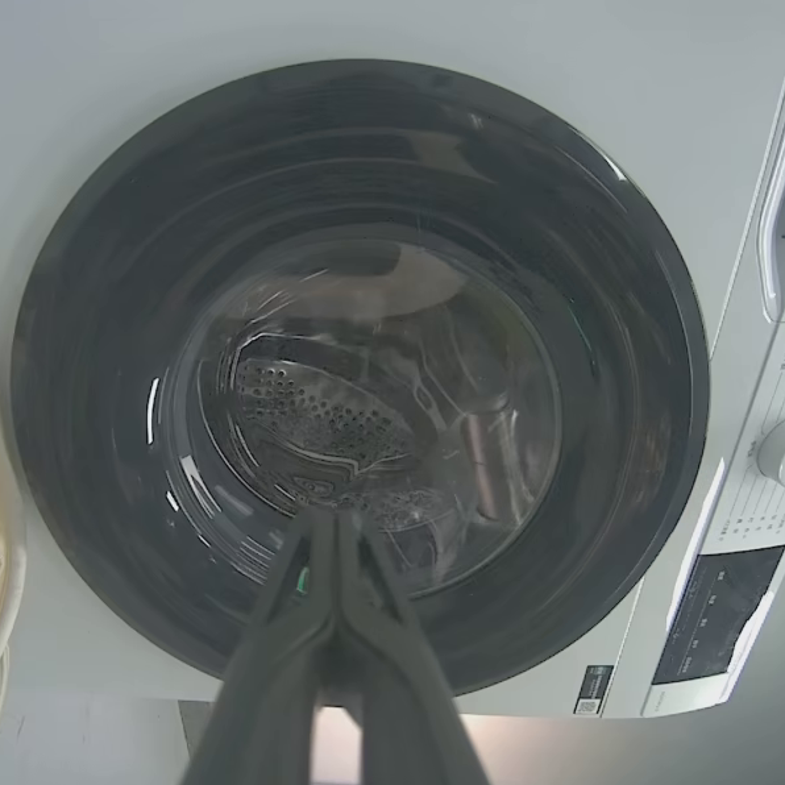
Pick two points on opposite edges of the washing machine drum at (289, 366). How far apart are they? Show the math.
Real size ≈ 46.3 cm
Edge pixels: (14, 346), (705, 398)
Size in pixels = √((705 - 14)² + (398 - 346)²) = 693 px
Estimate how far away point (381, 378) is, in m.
0.52
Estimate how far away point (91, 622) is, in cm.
61.5
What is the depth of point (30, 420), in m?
0.46
